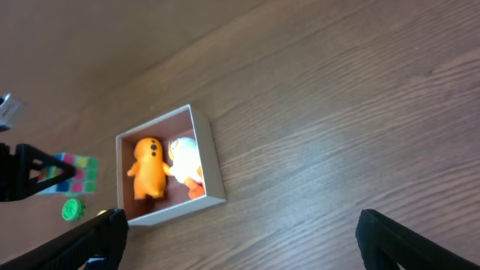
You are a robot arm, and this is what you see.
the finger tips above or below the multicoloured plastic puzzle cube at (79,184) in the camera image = below
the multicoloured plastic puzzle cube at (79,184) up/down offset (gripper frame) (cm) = down by 14.5
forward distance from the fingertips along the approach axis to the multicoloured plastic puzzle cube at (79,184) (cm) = 22.0
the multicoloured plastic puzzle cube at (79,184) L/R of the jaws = left
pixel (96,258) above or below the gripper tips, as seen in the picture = below
